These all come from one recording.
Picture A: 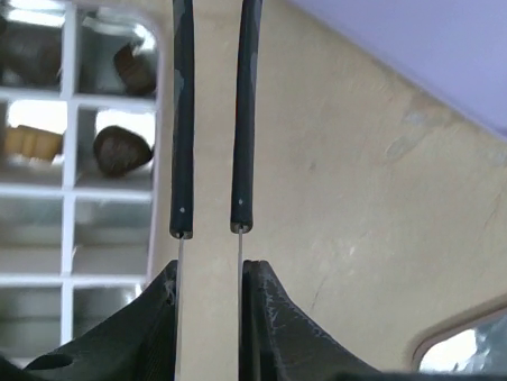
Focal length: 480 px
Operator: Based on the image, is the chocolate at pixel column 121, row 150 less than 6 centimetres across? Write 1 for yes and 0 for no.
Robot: 1
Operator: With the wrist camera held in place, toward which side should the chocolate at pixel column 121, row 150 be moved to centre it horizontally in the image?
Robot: right
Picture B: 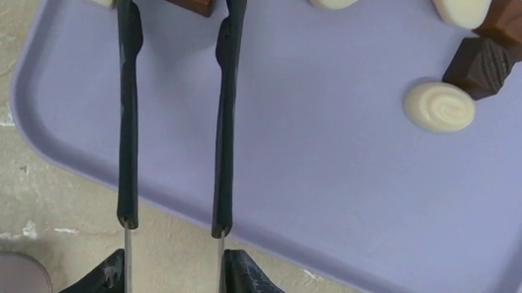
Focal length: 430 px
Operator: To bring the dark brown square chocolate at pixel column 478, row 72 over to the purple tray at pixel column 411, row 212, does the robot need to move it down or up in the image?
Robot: down
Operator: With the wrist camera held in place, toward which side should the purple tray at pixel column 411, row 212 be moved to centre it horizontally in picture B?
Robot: left
